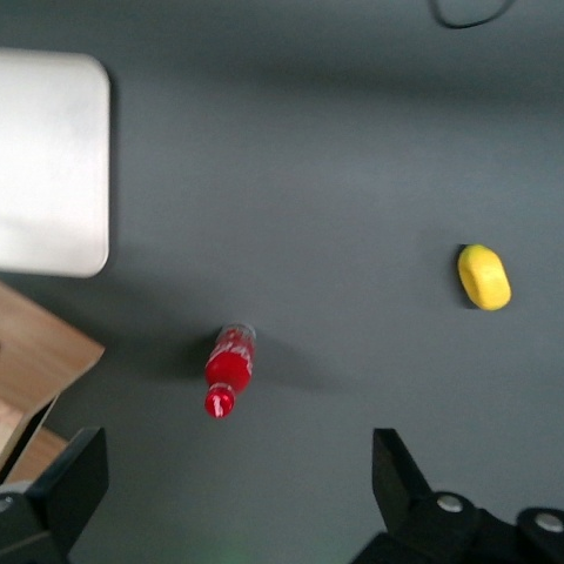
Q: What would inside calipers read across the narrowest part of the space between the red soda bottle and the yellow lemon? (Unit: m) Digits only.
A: 0.270
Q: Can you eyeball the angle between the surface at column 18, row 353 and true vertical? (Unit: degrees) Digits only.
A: 2
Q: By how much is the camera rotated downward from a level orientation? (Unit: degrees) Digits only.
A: 77
